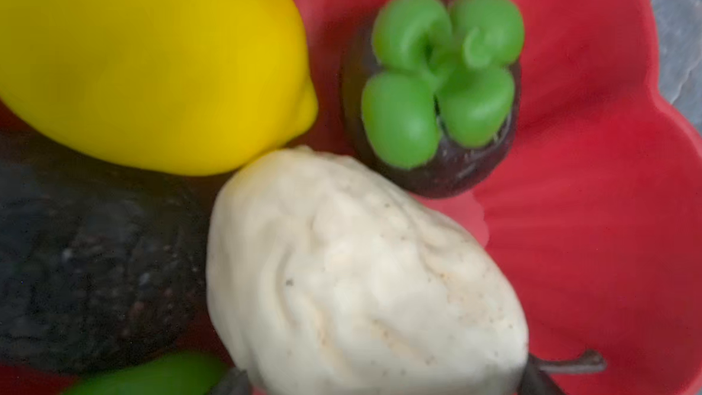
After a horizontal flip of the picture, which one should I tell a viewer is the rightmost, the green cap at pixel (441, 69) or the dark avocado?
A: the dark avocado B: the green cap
A: the dark avocado

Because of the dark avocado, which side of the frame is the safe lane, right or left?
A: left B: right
B: right

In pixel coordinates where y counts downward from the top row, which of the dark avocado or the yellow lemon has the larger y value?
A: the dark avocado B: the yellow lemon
A: the dark avocado

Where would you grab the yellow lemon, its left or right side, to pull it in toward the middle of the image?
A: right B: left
A: right

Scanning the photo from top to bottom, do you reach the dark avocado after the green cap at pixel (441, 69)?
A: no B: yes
B: yes

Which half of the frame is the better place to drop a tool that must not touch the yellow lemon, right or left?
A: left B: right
B: right

